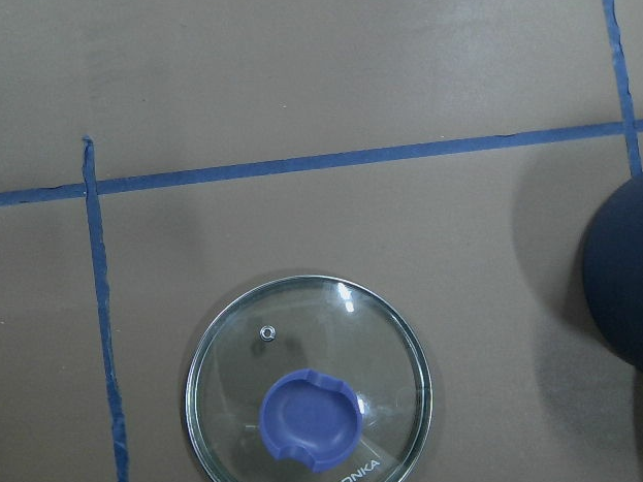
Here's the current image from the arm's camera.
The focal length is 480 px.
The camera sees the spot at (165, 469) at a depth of 13 inches.
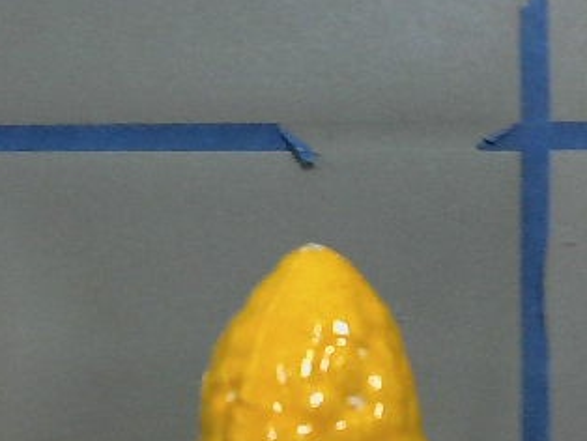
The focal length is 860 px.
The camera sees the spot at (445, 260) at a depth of 12 inches.
